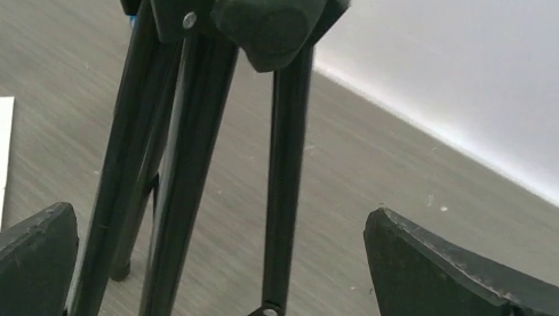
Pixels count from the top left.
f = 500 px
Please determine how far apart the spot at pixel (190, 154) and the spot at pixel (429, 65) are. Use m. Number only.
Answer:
0.496
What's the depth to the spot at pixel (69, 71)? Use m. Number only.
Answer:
0.559
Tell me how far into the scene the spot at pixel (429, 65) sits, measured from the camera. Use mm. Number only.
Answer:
622
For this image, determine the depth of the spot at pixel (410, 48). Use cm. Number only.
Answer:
62.5
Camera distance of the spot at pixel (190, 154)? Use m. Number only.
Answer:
0.189
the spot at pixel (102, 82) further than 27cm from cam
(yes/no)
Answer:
yes
